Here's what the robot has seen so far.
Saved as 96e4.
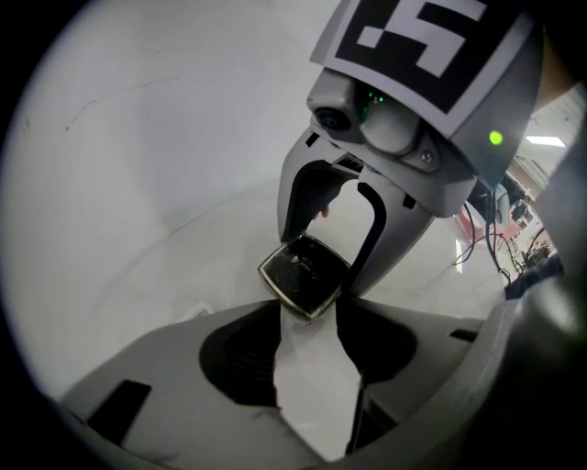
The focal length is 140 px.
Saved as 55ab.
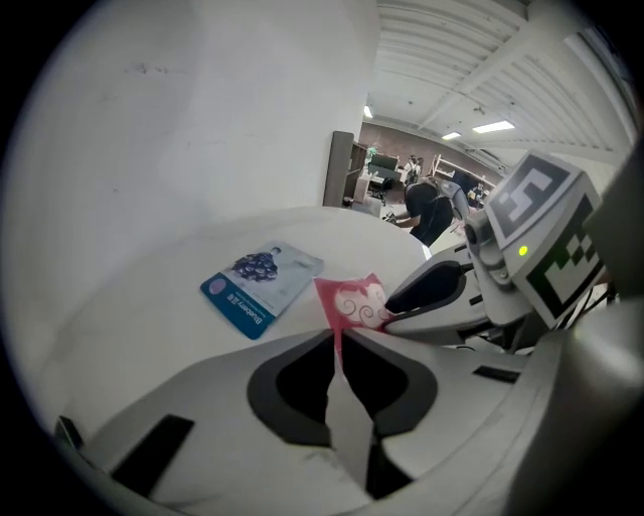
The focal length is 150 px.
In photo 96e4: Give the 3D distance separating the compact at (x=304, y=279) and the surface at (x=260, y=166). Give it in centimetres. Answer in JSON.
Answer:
{"answer_cm": 19.5}
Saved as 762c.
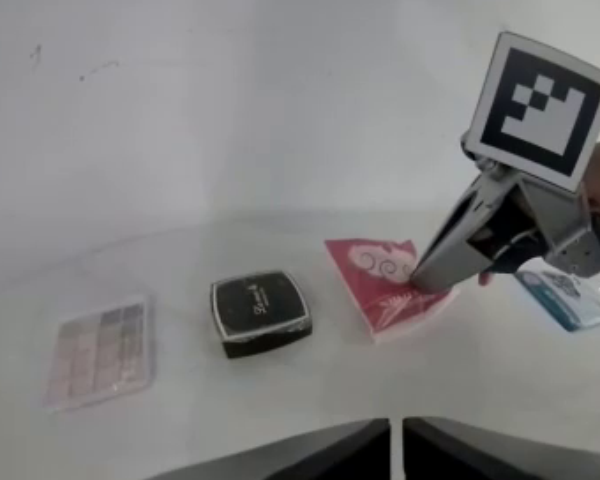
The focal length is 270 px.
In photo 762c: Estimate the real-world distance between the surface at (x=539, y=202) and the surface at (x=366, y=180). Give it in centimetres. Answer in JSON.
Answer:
{"answer_cm": 27.2}
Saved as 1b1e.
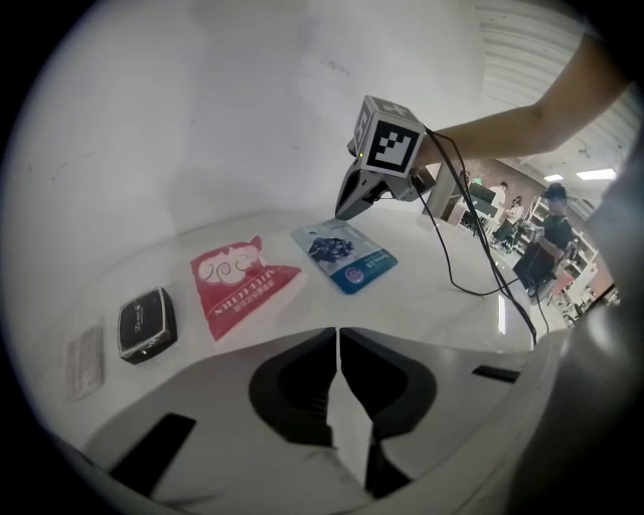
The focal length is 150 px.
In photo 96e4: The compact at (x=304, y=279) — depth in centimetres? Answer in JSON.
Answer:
{"answer_cm": 10.6}
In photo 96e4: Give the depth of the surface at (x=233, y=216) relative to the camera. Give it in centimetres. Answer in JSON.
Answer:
{"answer_cm": 17.2}
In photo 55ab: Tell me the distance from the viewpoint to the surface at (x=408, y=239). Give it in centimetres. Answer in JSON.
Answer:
{"answer_cm": 35.5}
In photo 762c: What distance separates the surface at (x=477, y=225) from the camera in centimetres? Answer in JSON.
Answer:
{"answer_cm": 13.9}
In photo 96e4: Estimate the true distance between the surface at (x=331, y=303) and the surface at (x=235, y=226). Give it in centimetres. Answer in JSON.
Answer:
{"answer_cm": 13.5}
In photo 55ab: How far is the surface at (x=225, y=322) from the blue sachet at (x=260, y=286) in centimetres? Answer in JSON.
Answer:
{"answer_cm": 6.3}
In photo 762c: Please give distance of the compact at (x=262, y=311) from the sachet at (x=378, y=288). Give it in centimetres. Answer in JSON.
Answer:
{"answer_cm": 9.3}
